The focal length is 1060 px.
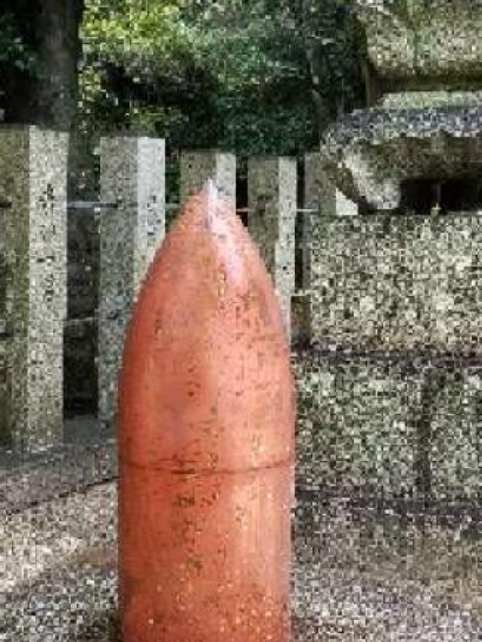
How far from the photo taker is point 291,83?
39.5 feet

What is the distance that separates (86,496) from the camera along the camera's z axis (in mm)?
4110

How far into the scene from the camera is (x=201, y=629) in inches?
83.5

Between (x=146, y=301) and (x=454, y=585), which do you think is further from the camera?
(x=454, y=585)

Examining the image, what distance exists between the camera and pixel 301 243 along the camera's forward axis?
9.59 meters

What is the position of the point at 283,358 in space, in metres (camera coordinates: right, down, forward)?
(0.09, 0.08, 2.18)

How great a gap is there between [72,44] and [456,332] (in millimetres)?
4765

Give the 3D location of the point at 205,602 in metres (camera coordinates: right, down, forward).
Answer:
(-0.07, 0.56, 2.11)

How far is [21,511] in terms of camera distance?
153 inches

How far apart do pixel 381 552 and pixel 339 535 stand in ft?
0.47

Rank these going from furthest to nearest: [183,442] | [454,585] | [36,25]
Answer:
[36,25] > [454,585] > [183,442]

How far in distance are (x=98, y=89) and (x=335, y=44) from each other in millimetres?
2769

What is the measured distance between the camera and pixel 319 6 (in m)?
12.3

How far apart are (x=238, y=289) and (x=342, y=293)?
1428mm

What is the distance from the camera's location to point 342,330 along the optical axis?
138 inches

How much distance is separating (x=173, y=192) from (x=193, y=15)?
2.41 meters

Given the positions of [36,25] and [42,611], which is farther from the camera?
[36,25]

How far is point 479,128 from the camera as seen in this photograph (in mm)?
3254

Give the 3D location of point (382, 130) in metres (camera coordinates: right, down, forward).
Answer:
(0.45, -0.61, 3.39)

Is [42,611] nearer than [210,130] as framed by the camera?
Yes

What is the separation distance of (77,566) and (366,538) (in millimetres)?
944

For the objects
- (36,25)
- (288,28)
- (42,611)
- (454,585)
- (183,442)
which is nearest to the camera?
(183,442)

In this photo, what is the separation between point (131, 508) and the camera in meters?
2.15
